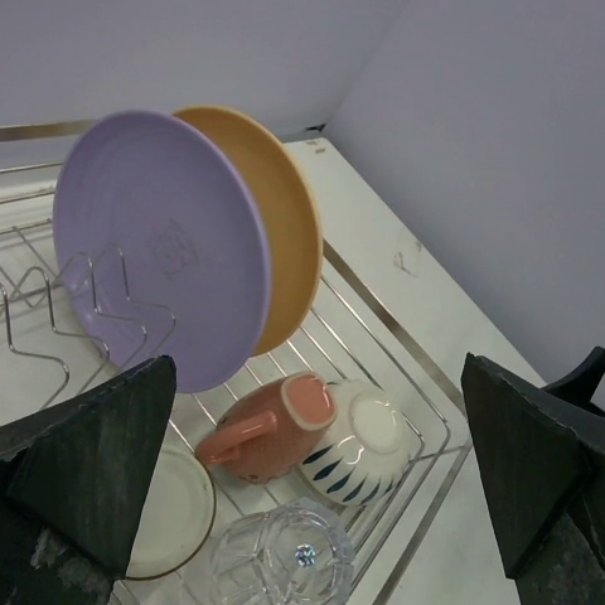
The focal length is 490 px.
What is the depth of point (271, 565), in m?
0.261
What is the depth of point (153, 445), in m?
0.132
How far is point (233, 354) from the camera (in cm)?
33.3
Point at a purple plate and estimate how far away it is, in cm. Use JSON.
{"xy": [154, 204], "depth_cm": 35.1}
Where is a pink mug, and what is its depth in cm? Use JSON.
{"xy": [270, 431], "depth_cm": 33.5}
